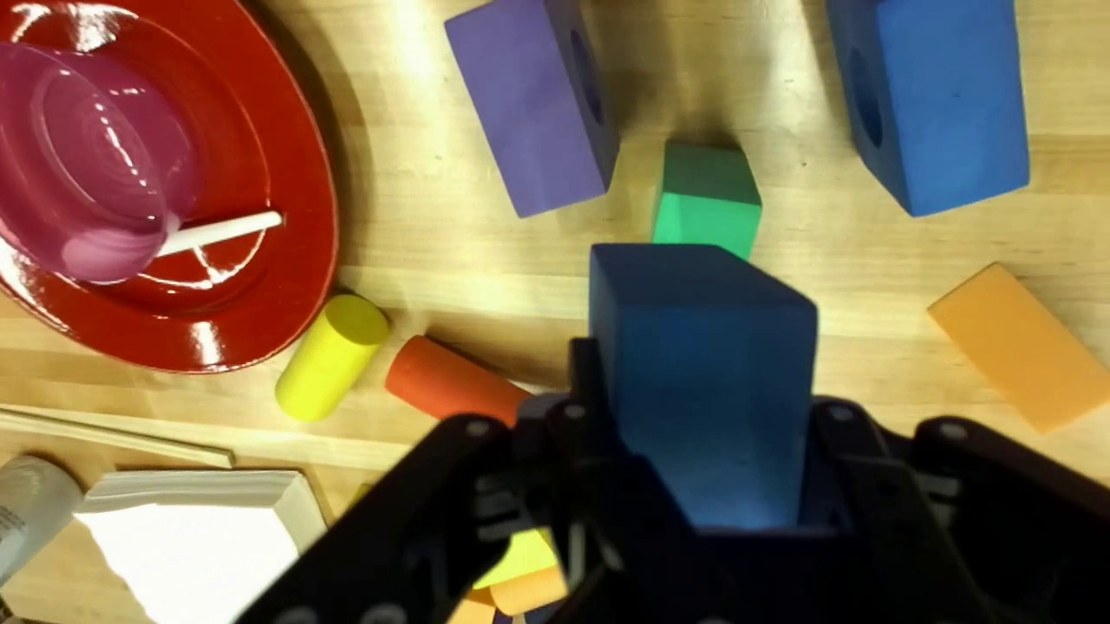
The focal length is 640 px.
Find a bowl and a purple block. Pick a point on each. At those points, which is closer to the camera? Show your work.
Bowl: pixel (98, 146), depth ≈ 34.2 cm
Purple block: pixel (522, 48), depth ≈ 21.7 cm
Compare the depths: 21.7 < 34.2
Closer to the camera: purple block
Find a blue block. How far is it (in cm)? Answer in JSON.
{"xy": [926, 50], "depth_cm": 19.6}
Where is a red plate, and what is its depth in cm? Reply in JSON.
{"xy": [225, 300], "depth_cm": 37.5}
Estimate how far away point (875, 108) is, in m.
0.25
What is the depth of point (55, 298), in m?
0.39
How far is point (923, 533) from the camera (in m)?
0.09
